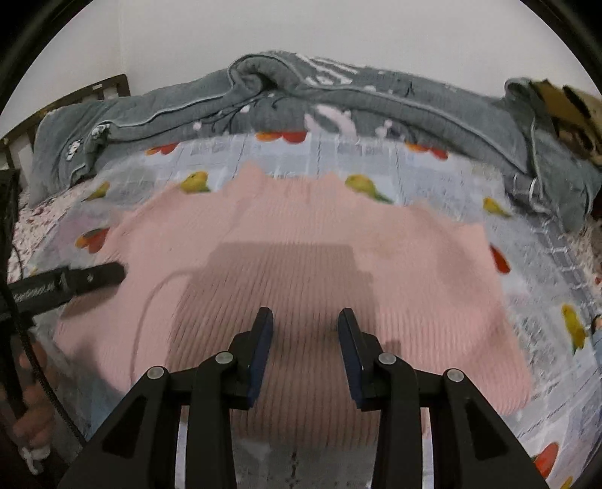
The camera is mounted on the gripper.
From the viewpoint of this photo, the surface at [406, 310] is 0.13 metres away.
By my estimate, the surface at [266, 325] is 0.10 metres from the camera.
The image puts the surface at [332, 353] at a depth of 0.11 metres.
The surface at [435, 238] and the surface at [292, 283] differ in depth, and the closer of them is the surface at [292, 283].
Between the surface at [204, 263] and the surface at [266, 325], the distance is 0.08 metres.
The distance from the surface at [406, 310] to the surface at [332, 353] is 0.06 metres.
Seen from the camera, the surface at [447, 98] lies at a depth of 0.32 metres.
